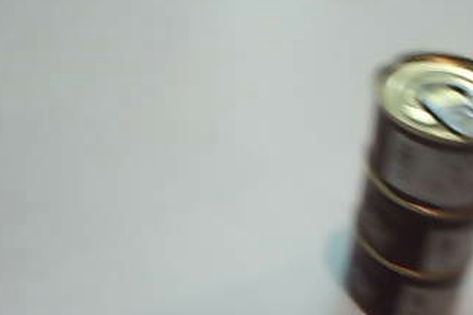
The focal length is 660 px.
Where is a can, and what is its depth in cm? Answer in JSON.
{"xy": [450, 112], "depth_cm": 23.9}
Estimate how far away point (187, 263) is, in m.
0.305
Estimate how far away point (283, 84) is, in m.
0.436
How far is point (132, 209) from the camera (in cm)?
33.0
